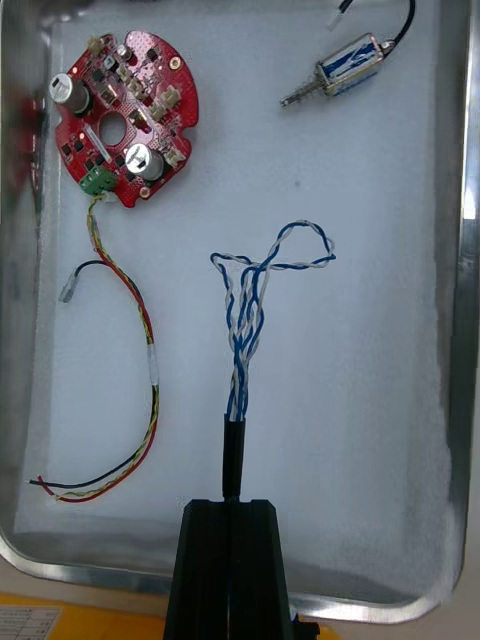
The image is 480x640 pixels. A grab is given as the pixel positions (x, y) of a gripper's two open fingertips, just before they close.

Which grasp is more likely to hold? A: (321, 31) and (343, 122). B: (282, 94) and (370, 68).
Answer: A

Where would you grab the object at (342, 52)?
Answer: [[313, 49], [347, 111]]

